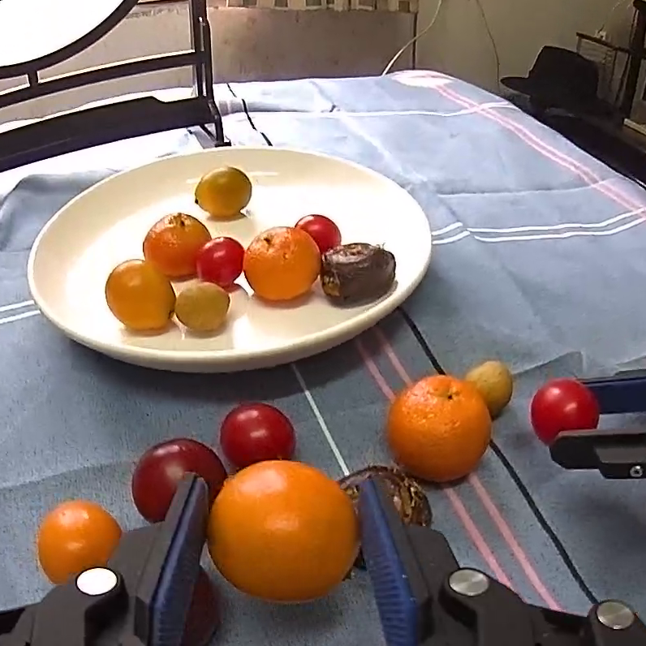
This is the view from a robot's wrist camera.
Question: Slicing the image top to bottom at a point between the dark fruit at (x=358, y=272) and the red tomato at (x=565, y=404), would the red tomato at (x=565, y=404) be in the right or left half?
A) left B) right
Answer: B

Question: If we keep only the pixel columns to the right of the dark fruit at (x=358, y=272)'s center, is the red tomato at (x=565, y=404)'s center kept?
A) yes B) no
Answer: A

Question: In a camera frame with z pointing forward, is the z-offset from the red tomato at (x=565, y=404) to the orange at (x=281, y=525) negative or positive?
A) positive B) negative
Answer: B

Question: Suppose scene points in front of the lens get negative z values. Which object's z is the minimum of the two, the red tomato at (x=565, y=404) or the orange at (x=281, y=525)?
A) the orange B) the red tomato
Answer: B

